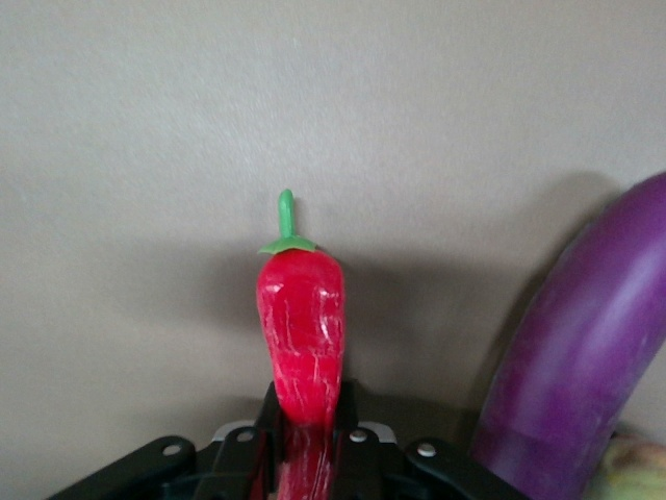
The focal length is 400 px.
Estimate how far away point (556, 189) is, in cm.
15.6
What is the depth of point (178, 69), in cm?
14.4
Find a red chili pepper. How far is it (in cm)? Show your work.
Position in the image: (302, 283)
Opposite edges: (267, 344), (343, 344)
Apparent size = 343 − 267 = 76 px
Real size ≈ 2.5 cm
Depth = focal length × real size / apparent size = 400 × 2.5 / 76 = 13.2 cm
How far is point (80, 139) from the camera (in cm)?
14.5
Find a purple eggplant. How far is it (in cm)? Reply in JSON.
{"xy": [590, 333], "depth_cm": 12.5}
